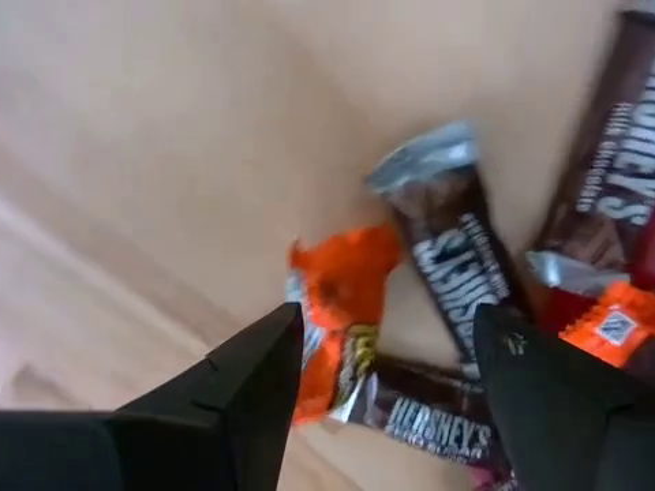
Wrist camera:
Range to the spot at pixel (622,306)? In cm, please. 11.7 centimeters.
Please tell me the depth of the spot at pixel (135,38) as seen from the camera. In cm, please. 11.6 centimeters.
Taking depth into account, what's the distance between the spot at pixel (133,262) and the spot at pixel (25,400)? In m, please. 0.064 meters.
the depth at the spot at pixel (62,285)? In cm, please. 13.8 centimeters.
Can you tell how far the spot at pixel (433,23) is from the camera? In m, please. 0.117 meters.
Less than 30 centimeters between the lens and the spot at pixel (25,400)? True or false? True.
